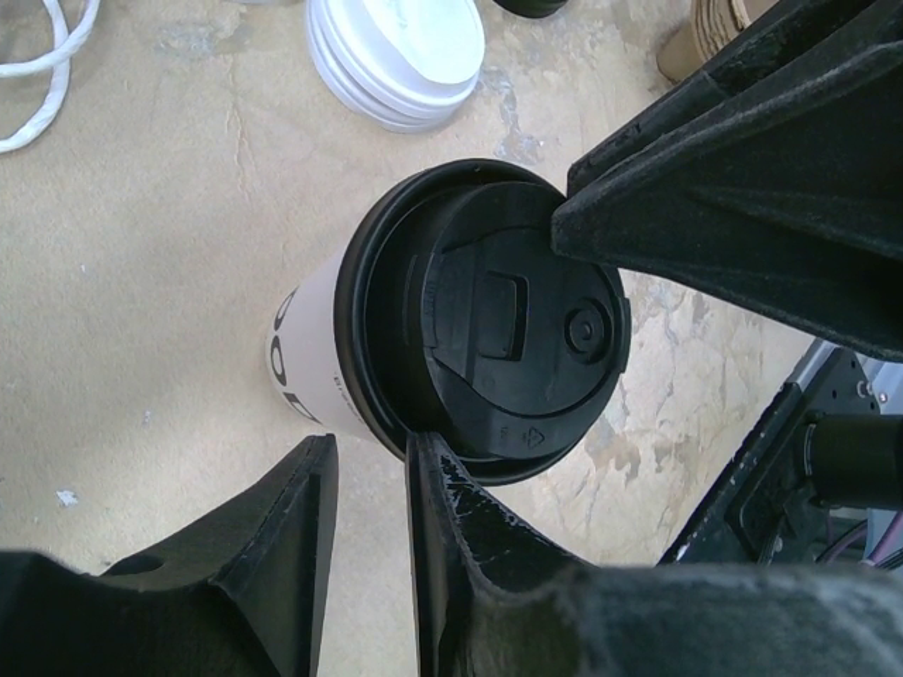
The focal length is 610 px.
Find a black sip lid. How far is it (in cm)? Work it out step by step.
Pixel: (498, 318)
Edges: (408, 210), (574, 443)
Size in the image = sqrt((574 - 408)**2 + (443 - 210)**2) = 286 px
True size ~ 7.4 cm
Depth = focal length * true size / size in the image = 610 * 7.4 / 286 = 15.8 cm
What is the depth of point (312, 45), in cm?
27.1
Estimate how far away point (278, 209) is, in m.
0.259
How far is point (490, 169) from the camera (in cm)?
16.2
